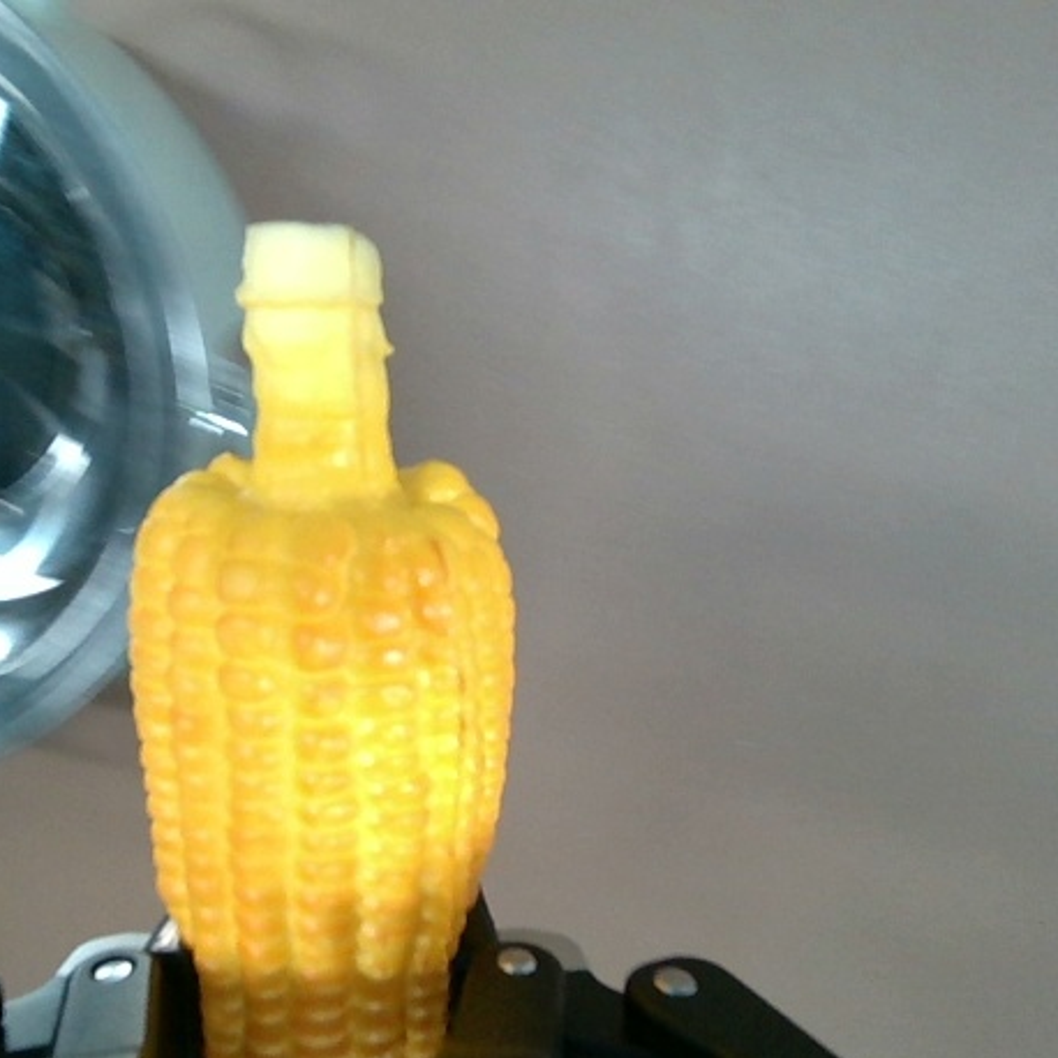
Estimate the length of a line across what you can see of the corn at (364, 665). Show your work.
Real size ≈ 4.9 cm
Opposite edges: (132, 665), (513, 665)
Size in pixels = 513 − 132 = 381 px
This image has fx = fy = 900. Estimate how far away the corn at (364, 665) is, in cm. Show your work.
Distance from the camera = focal length × real size / size in pixels = 900 × 4.9 / 381 = 11.6 cm
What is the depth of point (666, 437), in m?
0.367
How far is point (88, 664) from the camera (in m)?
0.269
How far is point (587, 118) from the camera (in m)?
0.326
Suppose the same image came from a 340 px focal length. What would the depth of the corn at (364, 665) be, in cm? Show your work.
Distance from the camera = focal length × real size / size in pixels = 340 × 4.9 / 381 = 4.4 cm
